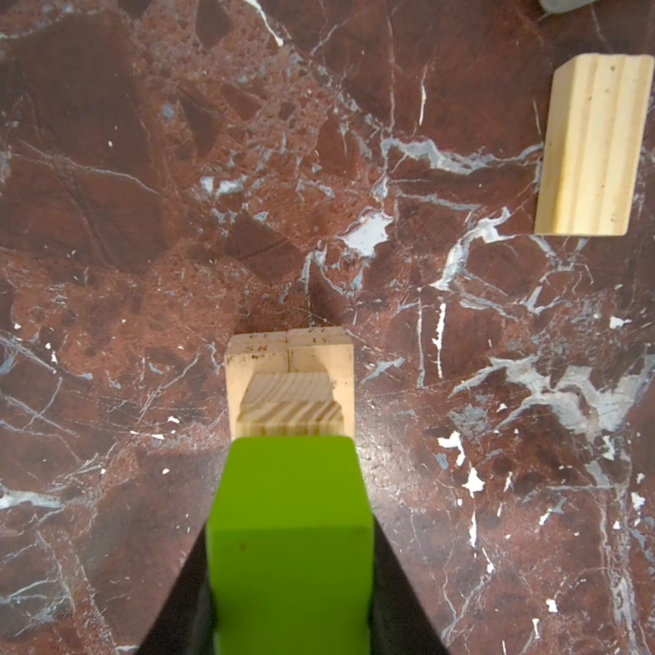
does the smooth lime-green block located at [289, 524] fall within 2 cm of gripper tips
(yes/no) no
